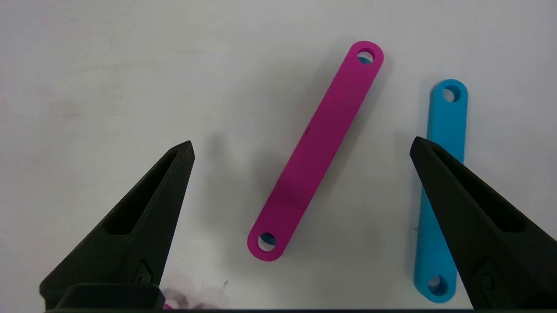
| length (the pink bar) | 129 millimeters |
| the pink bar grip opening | 19 millimeters |
